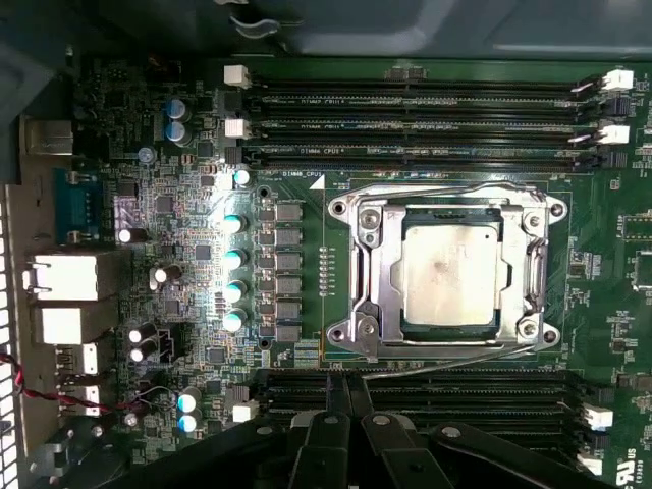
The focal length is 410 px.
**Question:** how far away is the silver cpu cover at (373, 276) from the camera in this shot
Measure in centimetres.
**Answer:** 17 centimetres

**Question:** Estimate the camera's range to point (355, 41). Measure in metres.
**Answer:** 0.16 metres

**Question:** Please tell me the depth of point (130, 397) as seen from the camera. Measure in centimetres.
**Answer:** 18 centimetres

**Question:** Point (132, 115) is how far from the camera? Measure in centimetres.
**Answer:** 17 centimetres

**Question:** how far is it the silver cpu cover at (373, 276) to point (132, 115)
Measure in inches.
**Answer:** 5 inches

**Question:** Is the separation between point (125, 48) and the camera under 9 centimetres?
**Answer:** No

